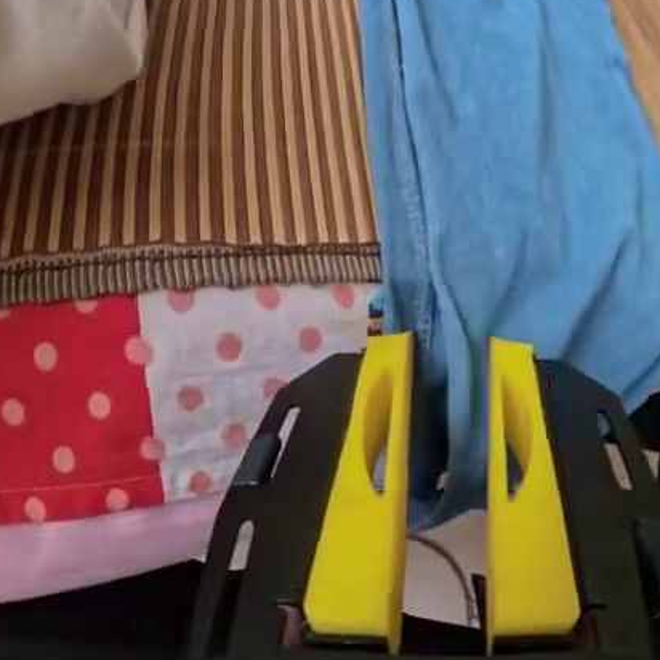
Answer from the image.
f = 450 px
Operator: Of the point at (x=96, y=482) and the point at (x=156, y=15), which is a longer way from the camera? Answer in a sentence.
Robot: I think the point at (x=156, y=15).
Operator: In three-dimensional space, how far apart are the point at (x=366, y=74) and the point at (x=156, y=15)? Answer in a sentence.
Robot: I'd say 99 millimeters.
Operator: Estimate the camera's range to the point at (x=225, y=266). Answer in a sentence.
Robot: It's roughly 155 millimeters from the lens.
Operator: Quick one: depth of the point at (x=366, y=74)? Tell me briefly.
Robot: Maybe 187 millimeters.
